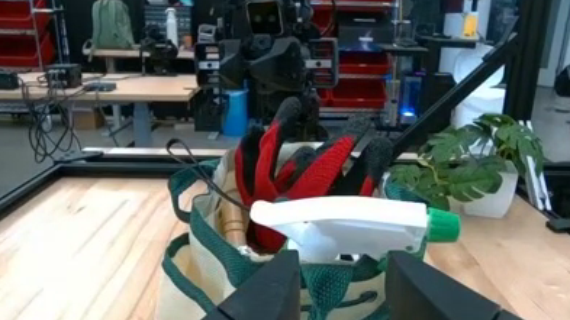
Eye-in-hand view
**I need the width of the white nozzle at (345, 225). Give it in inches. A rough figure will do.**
1 in

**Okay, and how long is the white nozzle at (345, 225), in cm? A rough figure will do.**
7 cm

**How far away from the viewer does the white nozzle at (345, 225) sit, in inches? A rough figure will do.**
8 in

